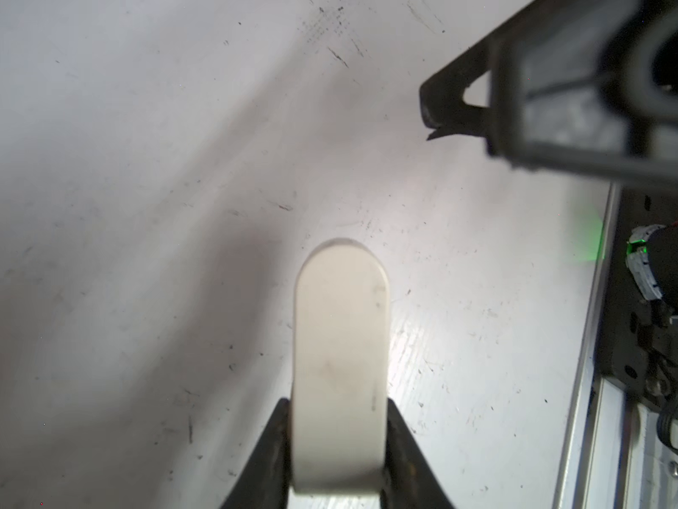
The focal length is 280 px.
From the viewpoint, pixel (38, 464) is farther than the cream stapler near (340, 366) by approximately 6.0 cm.
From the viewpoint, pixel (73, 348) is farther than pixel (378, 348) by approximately 7.2 cm.
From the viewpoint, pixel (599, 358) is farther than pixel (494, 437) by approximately 3.0 cm.
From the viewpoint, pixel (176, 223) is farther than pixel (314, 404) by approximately 9.6 cm.
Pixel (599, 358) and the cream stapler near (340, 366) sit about 24.1 cm from each other.
